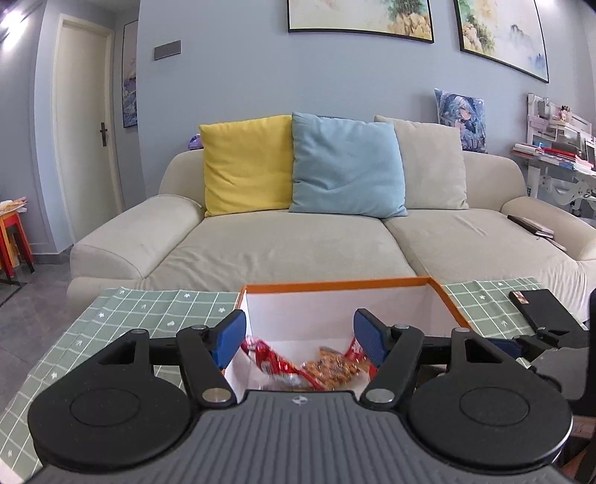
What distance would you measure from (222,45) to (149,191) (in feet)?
3.024

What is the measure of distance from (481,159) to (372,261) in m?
1.022

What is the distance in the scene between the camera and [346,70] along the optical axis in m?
1.172

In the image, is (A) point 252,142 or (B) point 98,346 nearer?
(B) point 98,346

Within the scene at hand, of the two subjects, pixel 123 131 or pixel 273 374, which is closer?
pixel 273 374

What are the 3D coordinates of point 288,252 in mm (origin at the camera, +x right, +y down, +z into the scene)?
(-29, 12, 743)

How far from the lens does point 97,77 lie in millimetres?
1773

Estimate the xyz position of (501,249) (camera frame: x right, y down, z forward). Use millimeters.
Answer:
(643, 3, 711)

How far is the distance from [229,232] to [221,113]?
2.473 feet

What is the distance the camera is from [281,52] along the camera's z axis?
1.141 m

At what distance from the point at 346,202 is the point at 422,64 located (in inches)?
37.51

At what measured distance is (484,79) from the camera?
3.664 feet

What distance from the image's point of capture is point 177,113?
4.139 ft

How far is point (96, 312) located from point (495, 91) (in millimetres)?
2050

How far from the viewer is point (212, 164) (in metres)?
1.071

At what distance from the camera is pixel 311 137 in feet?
3.289

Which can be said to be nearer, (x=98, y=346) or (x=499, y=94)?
(x=98, y=346)

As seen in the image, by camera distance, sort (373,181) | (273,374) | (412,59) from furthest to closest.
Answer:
(412,59) > (373,181) > (273,374)

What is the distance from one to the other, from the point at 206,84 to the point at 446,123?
125.8cm

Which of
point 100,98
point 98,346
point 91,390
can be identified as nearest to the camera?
point 91,390

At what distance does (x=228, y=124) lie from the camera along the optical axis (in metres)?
1.046

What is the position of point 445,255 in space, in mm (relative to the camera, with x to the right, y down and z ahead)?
(413, 19, 707)

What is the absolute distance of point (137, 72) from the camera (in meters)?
1.156
